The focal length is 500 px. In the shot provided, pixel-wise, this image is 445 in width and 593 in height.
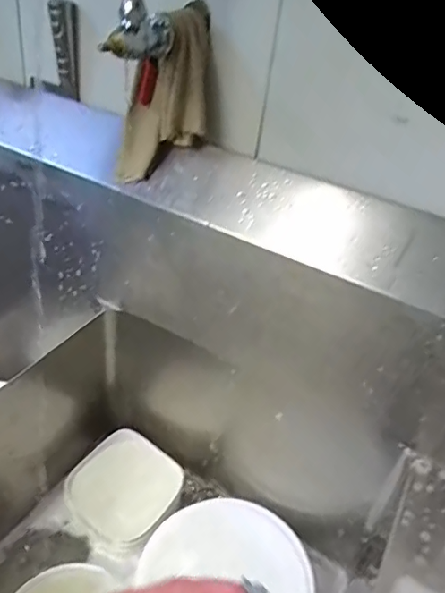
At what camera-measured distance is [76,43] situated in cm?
65.9

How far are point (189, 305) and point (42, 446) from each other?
334mm

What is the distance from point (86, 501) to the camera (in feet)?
2.500

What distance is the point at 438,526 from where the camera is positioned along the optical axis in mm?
543

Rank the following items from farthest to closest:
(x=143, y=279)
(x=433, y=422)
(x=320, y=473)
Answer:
1. (x=320, y=473)
2. (x=143, y=279)
3. (x=433, y=422)

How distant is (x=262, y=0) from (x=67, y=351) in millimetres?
495

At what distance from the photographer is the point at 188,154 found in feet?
2.049

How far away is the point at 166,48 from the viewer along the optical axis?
53.0 cm

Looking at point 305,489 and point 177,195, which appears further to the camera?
point 305,489

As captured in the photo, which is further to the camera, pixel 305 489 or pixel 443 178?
pixel 305 489

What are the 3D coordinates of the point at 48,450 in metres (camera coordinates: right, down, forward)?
(-0.270, 0.239, 0.785)

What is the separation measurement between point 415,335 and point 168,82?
0.385m

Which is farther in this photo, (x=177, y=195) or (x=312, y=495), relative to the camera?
(x=312, y=495)

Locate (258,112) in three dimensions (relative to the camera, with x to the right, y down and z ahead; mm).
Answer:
(42, -216, 583)

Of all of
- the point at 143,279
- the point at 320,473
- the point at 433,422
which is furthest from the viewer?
the point at 320,473

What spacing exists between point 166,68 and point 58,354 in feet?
1.281

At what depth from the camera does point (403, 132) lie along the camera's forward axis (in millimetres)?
585

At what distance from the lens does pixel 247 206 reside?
0.587 metres

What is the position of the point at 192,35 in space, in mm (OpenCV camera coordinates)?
(-34, -289, 545)

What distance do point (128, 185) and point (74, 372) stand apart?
282mm

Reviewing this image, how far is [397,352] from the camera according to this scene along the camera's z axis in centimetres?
55.4

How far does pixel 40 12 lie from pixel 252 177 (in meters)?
0.464

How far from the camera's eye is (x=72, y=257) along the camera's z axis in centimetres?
75.4
